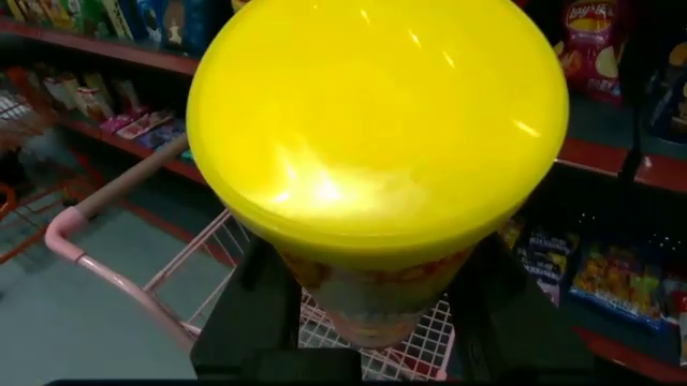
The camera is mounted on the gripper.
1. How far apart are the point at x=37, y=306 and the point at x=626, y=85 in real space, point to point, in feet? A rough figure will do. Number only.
7
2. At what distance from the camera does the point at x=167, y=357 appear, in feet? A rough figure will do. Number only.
4
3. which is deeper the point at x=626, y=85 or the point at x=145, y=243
point at x=145, y=243
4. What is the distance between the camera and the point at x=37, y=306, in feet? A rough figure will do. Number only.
5
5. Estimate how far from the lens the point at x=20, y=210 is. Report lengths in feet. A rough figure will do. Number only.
6
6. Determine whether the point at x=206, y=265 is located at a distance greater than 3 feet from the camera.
yes
